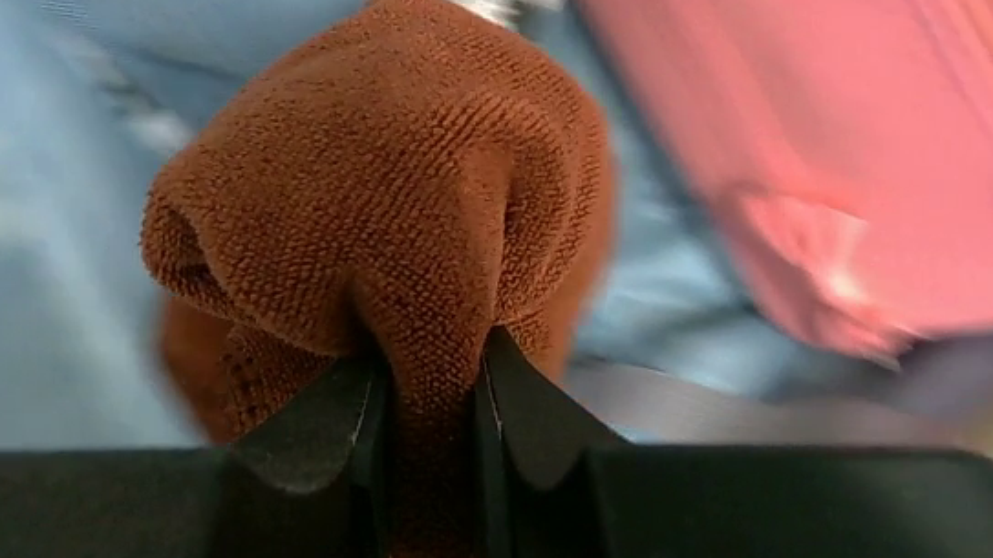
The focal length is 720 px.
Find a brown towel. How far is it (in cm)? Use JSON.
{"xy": [397, 174], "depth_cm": 10.4}
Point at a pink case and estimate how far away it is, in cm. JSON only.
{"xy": [816, 44], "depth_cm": 18.1}
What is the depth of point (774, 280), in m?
0.222
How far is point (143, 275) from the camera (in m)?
0.237
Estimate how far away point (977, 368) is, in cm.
20.1
